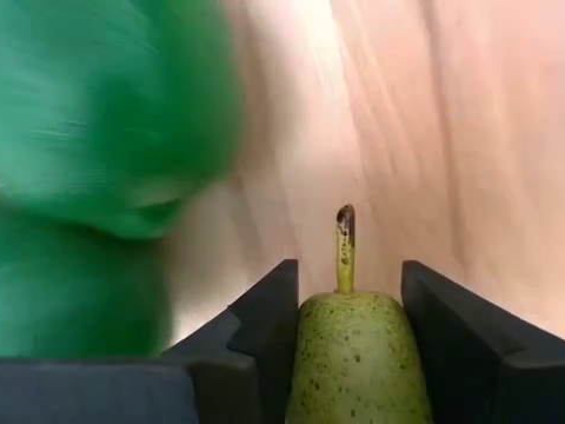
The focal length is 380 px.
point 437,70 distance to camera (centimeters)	10
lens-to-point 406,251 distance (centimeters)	12
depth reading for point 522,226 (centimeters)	11
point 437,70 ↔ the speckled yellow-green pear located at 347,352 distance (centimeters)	8
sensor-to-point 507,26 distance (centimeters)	10
